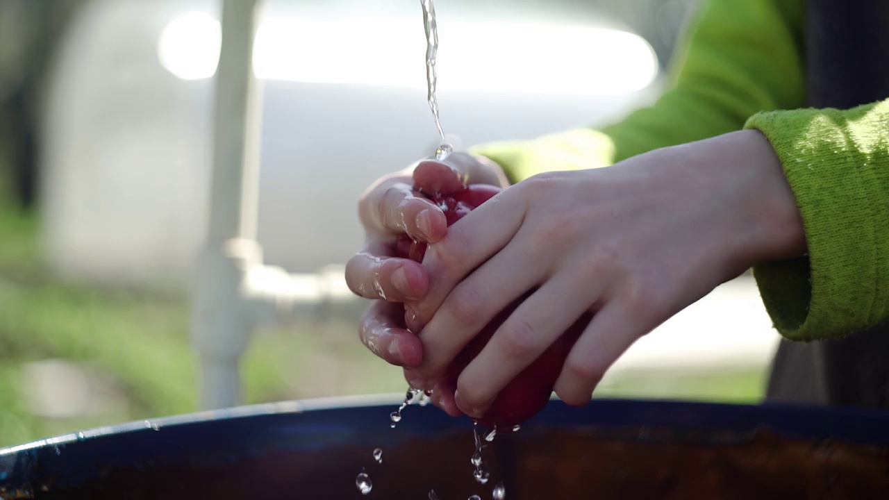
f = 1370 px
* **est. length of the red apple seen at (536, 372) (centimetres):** 8.3
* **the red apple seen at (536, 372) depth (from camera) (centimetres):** 48.1
